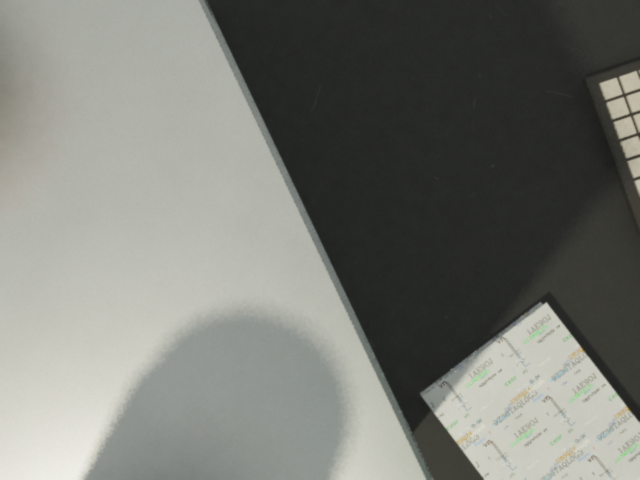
- distance pixel (x=440, y=456) and pixel (x=263, y=29)
In inches, please.
- roughly 17.1 inches
- distance pixel (x=261, y=81) and pixel (x=306, y=208)
In inches, please.
- roughly 5.1 inches
- distance pixel (x=170, y=81) and pixel (x=257, y=203)
In inches, please.
- roughly 2.1 inches
- Hey, which is nearer the camera, pixel (x=263, y=29) or pixel (x=170, y=81)?
- pixel (x=170, y=81)
- Camera-to-pixel (x=261, y=81) range? In inches, please.
- roughly 30.5 inches
- Determine whether pixel (x=257, y=203) is positioned at a distance of less than 7 inches from the camera.
- nope
- What's the distance from my viewpoint to pixel (x=306, y=208)? In inches, please.
- roughly 30.2 inches
